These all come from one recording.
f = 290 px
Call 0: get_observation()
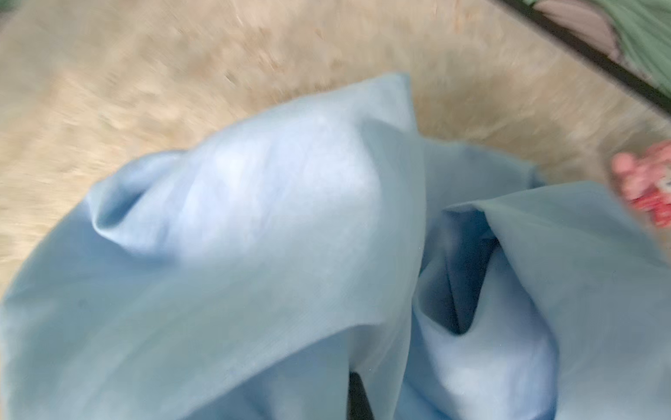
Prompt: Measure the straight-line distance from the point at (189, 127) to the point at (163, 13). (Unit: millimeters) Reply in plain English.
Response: I get 132 mm.

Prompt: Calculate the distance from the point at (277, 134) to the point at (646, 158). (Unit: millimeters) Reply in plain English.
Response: Close to 334 mm.

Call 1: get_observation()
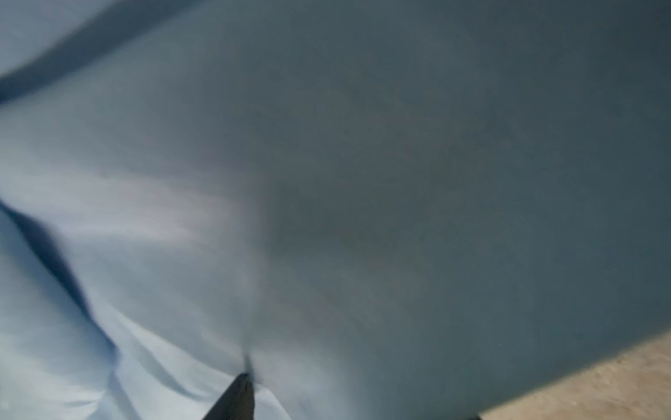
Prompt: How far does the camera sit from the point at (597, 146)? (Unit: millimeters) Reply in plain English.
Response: I'd say 64 mm.

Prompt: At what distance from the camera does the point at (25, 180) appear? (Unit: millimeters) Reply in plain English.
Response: I'd say 69 mm.

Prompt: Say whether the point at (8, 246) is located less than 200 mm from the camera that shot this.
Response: yes

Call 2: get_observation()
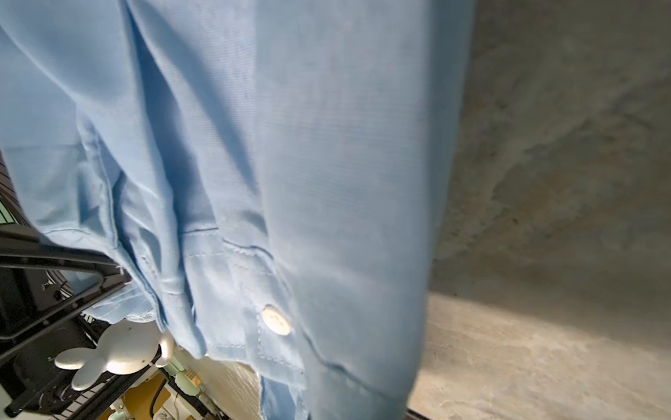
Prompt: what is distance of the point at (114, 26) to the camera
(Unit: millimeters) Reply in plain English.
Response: 80 mm or so.

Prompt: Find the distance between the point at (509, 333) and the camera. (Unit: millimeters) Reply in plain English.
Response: That's 94 mm.

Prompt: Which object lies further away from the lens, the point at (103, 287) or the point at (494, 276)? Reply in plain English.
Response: The point at (103, 287) is further.

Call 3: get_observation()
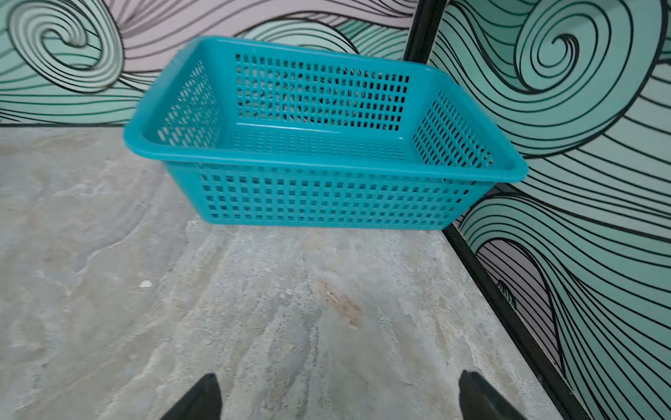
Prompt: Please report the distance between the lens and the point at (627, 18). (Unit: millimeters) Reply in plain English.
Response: Maybe 242 mm.

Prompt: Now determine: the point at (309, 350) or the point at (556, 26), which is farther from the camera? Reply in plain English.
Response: The point at (556, 26) is further.

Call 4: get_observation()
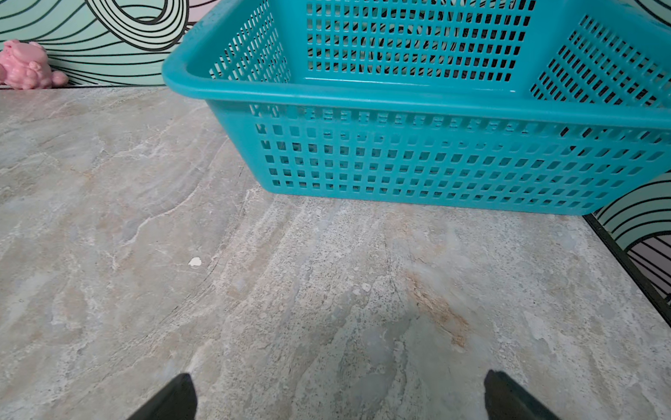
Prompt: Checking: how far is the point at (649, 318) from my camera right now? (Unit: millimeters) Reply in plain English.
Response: Close to 190 mm.

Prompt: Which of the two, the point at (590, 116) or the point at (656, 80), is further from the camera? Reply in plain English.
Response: The point at (656, 80) is further.

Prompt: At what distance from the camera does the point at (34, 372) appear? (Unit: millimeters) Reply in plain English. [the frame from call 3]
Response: 196 mm, roughly.

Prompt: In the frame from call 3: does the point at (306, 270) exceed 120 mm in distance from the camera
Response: yes

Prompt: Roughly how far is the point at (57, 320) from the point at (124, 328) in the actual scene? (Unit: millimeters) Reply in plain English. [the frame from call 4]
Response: About 44 mm, straight-line.

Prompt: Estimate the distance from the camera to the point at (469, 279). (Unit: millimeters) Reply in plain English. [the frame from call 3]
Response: About 308 mm from the camera.

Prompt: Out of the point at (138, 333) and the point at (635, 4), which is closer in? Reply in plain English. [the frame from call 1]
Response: The point at (635, 4).

